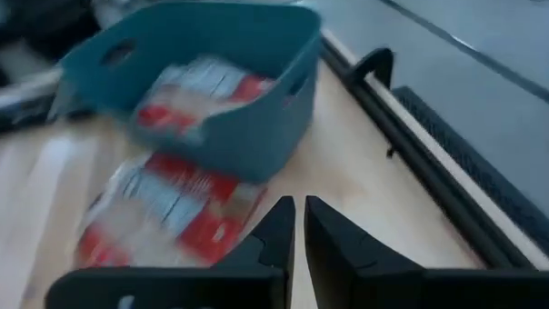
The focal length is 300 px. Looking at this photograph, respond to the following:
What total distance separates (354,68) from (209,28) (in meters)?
0.199

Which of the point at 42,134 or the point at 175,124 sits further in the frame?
the point at 42,134

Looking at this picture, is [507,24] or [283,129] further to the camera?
[507,24]

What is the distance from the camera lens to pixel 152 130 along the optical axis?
28.1cm

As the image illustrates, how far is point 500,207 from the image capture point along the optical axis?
24.0 centimetres

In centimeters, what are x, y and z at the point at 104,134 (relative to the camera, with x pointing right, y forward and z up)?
(-25.3, 43.3, 3.0)

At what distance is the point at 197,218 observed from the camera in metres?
0.259

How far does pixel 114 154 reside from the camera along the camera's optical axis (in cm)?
39.6

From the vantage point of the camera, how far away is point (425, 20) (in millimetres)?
2341

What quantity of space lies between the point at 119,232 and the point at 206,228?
8.6 cm

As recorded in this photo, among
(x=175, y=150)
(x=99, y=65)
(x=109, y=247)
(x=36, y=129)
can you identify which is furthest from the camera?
(x=36, y=129)

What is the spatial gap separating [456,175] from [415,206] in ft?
0.150

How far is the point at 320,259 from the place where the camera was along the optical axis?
87 millimetres

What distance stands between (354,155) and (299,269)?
0.139 metres

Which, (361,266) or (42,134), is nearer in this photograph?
(361,266)

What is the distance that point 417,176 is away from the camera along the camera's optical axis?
29.1 cm

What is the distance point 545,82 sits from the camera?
1672 millimetres

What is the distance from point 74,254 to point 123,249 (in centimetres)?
8.8

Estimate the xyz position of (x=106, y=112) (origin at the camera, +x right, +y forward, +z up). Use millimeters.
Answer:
(-192, 335, 48)

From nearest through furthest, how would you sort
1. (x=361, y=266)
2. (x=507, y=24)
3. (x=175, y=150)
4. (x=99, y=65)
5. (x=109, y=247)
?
(x=361, y=266), (x=109, y=247), (x=175, y=150), (x=99, y=65), (x=507, y=24)

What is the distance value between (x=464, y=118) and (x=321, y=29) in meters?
1.652

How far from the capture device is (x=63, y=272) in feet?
0.945

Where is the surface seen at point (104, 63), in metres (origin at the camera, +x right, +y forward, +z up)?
(-0.212, 0.362, 0.113)
